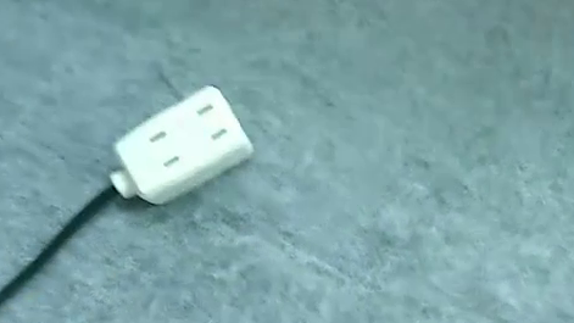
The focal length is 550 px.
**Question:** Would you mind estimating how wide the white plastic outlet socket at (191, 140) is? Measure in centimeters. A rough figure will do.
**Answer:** Just about 3 cm.

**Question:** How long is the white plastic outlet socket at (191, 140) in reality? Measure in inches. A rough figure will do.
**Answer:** I'd say 2 in.

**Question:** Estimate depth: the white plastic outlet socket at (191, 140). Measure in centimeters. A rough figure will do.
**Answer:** The camera is 22 cm from the white plastic outlet socket at (191, 140).

